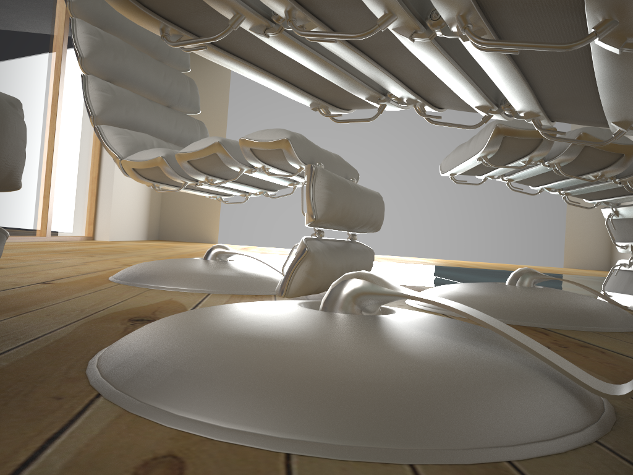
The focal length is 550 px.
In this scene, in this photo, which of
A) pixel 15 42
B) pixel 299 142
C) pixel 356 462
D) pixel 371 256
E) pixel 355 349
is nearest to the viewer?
pixel 356 462

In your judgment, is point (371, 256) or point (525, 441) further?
point (371, 256)

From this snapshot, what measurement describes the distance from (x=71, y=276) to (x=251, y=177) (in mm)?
536

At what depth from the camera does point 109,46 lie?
4.78 feet

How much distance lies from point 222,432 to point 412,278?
6.89 feet

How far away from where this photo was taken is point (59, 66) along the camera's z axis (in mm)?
3773

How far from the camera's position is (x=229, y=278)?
1330mm

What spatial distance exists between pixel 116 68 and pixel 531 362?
1347mm

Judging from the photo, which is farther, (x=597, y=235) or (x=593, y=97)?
(x=597, y=235)

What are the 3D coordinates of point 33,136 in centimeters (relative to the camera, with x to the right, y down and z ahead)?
(-180, -54, 348)

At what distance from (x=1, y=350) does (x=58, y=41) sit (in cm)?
373

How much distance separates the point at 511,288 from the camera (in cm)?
127

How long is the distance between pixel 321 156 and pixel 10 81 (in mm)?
2564

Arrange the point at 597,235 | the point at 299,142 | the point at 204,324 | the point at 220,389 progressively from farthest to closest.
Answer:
the point at 597,235 > the point at 299,142 > the point at 204,324 > the point at 220,389

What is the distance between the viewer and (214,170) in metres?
1.33

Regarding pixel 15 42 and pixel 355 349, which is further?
pixel 15 42

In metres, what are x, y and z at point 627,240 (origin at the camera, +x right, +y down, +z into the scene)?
(0.85, 0.05, 1.50)

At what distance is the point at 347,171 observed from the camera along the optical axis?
5.19ft

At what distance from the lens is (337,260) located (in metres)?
1.29

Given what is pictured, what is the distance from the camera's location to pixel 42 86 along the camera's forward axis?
3.55 metres

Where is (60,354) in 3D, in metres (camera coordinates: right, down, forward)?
(-0.27, 0.14, 0.59)

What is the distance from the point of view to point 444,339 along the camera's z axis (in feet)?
1.71

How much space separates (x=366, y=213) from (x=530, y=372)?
94 cm
